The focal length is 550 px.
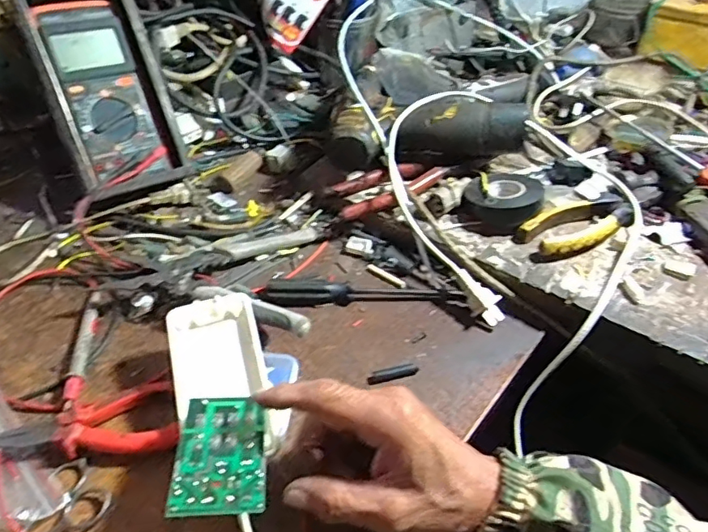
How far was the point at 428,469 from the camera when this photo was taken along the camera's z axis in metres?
0.31

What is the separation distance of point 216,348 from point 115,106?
300 mm

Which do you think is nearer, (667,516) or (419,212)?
(667,516)

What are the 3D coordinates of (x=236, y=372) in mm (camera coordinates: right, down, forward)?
(-83, 75, 391)

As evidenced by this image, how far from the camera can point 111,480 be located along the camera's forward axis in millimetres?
364

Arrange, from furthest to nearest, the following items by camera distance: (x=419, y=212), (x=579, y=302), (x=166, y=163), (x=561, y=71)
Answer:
(x=561, y=71) → (x=166, y=163) → (x=419, y=212) → (x=579, y=302)

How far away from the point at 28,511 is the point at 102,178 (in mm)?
322

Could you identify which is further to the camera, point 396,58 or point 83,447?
point 396,58

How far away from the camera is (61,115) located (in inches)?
20.56

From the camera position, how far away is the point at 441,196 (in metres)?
0.53

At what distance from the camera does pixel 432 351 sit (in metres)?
0.46

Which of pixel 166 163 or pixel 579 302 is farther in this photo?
pixel 166 163

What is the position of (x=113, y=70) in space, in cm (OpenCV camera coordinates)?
(-23.9, -19.5, 55.2)

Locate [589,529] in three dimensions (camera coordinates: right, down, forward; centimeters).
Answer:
(13.0, 14.5, 30.7)

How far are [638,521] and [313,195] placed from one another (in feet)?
1.31

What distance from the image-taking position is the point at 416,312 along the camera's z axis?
1.604ft

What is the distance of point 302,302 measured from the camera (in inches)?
19.00

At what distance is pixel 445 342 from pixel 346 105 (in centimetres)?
26.6

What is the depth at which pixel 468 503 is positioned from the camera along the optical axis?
1.049 feet

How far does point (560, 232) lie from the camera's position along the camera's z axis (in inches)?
20.84

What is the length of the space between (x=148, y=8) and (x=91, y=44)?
0.16 metres

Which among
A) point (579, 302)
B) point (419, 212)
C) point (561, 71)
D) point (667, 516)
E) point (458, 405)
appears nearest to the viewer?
point (667, 516)

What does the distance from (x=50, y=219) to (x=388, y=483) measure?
1.424 ft
